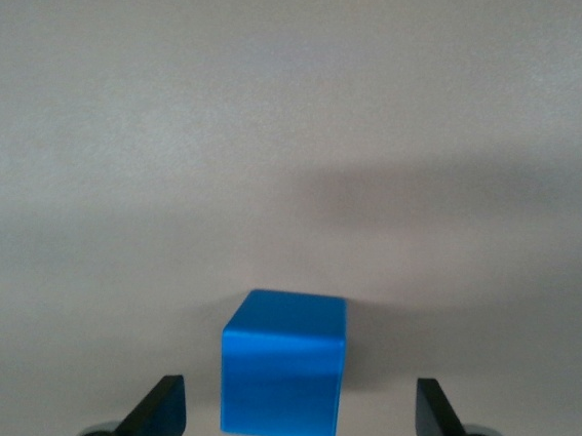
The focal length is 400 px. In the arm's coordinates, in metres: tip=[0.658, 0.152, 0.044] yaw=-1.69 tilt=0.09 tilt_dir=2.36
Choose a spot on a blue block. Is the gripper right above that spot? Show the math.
Blue block: pixel (284, 366)
Where the gripper would land: (304, 388)
Offset right in the picture ~ -0.008 m
Offset up in the picture ~ 0.012 m
Picture right, in the arm's axes = (cos(yaw), sin(yaw)) = (cos(-1.69), sin(-1.69)) = (-0.119, -0.993)
Picture up, in the arm's axes = (-sin(yaw), cos(yaw)) = (0.993, -0.119)
Move = offset right * picture right + offset up * picture up = -0.008 * (-0.119, -0.993) + 0.012 * (0.993, -0.119) = (0.013, 0.007) m
Target = tip + move = (0.658, 0.152) + (0.013, 0.007) = (0.671, 0.159) m
Distance to move = sqrt(0.013**2 + 0.007**2) = 0.015 m
Lined up (within 0.02 m)? 0.015 < 0.02, so yes
